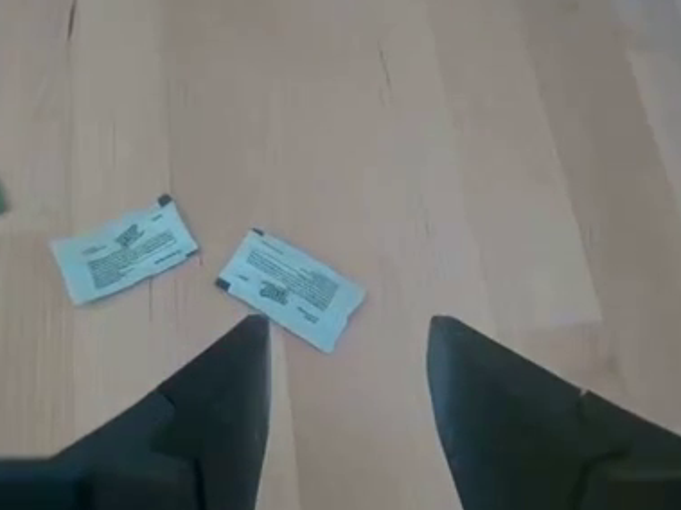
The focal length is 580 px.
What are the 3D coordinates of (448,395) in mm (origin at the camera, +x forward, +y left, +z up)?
(99, -18, -23)

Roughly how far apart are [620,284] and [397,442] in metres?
0.12

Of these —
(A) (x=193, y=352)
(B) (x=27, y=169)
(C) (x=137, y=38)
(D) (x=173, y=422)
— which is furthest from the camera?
(C) (x=137, y=38)

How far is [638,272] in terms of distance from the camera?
0.27m

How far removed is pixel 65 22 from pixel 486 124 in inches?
9.06

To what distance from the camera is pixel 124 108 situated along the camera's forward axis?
29.0 cm

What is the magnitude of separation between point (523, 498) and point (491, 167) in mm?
228

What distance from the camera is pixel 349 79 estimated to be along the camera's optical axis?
299 millimetres

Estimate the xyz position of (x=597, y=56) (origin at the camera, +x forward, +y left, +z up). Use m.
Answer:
(0.308, -0.130, 0.101)

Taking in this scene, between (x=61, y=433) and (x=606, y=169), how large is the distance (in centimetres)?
27.4

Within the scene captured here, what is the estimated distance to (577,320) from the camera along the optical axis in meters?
0.26

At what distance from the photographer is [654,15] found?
31.7 centimetres

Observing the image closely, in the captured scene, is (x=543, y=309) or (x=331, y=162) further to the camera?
(x=331, y=162)

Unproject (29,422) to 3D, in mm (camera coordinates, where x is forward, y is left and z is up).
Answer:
(238, 133, -72)

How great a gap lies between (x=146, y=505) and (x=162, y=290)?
0.22m

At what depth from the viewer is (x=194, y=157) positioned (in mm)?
282

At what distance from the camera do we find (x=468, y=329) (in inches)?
4.07

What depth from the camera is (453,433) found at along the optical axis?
9.7cm

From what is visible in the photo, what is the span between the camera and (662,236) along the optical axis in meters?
0.28

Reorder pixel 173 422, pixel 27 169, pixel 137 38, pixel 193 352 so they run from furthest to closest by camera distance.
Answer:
1. pixel 137 38
2. pixel 27 169
3. pixel 193 352
4. pixel 173 422

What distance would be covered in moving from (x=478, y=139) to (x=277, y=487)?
18.5cm

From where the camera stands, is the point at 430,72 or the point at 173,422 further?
the point at 430,72

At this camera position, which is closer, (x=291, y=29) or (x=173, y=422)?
(x=173, y=422)
